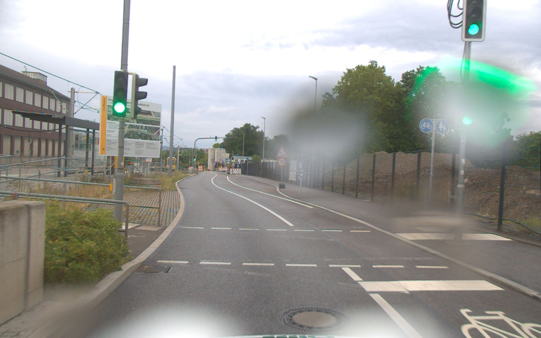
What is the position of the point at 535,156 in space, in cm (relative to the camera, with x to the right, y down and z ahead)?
(565, -21, 987)

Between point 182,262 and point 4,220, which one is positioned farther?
point 182,262

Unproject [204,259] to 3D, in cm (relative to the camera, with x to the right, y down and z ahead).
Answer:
(-117, 148, 754)

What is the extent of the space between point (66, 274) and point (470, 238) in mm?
7964

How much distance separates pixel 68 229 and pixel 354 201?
628 inches

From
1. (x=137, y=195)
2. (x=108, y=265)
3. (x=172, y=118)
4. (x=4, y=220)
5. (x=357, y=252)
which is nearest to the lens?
(x=4, y=220)

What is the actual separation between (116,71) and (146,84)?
671 millimetres

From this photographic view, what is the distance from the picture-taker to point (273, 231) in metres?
10.8

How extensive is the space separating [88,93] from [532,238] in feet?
117

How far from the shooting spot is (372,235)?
10348 millimetres

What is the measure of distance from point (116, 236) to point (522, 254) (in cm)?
685

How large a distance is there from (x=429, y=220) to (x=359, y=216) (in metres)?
2.03

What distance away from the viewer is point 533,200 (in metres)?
25.4

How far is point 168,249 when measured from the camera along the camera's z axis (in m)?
8.34

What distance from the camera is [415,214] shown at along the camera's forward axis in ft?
48.4

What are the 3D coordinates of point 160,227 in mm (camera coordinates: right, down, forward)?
(-2784, 1412, 11076)

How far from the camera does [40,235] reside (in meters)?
4.56

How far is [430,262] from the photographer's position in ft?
24.4

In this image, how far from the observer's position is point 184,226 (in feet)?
37.7

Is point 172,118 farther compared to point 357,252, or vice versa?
point 172,118

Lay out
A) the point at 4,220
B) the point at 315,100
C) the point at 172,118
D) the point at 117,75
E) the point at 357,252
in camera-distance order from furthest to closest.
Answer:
the point at 172,118
the point at 315,100
the point at 117,75
the point at 357,252
the point at 4,220

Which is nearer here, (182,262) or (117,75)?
(182,262)

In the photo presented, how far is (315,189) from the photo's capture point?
29.6 metres
